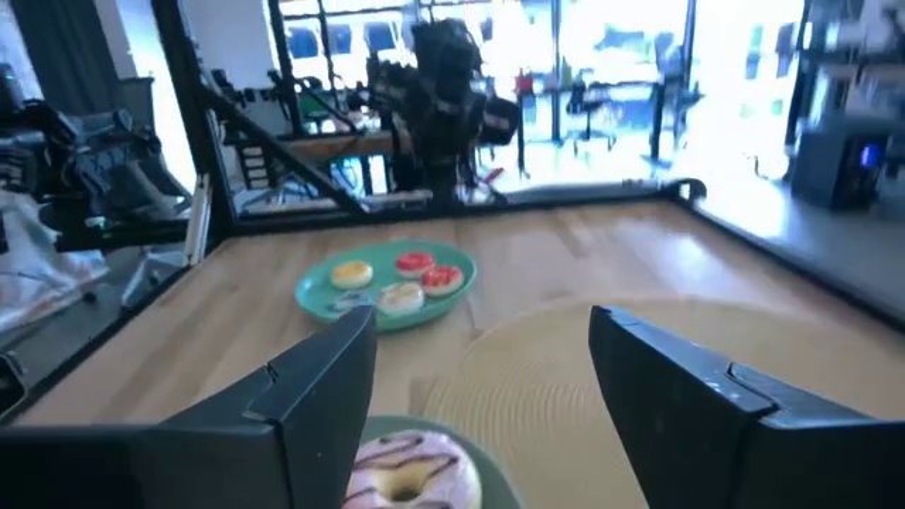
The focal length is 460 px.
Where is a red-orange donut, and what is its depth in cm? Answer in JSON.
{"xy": [444, 277], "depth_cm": 50.1}
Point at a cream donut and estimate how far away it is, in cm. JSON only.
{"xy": [400, 299], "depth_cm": 46.0}
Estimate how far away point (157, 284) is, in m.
0.60
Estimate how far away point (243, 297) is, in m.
0.54
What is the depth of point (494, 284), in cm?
51.8
